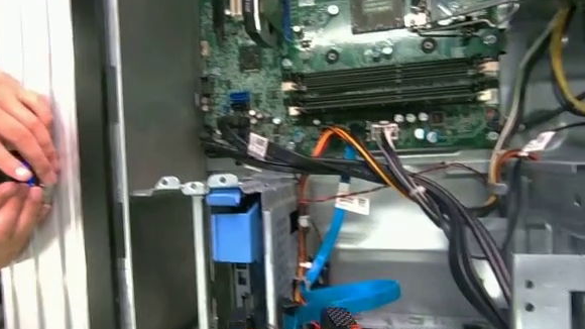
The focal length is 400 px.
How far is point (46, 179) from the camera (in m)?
0.436
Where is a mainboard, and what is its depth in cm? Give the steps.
Pixel: (321, 35)
Endpoints: (201, 38), (502, 38)
Apparent size = 502 - 201 = 301 px
Actual size ≈ 24.9 cm
Distance from the camera = focal length · actual size / apparent size = 400 · 24.9 / 301 = 33.1 cm
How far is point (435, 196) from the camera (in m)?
0.264
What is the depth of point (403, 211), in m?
0.340
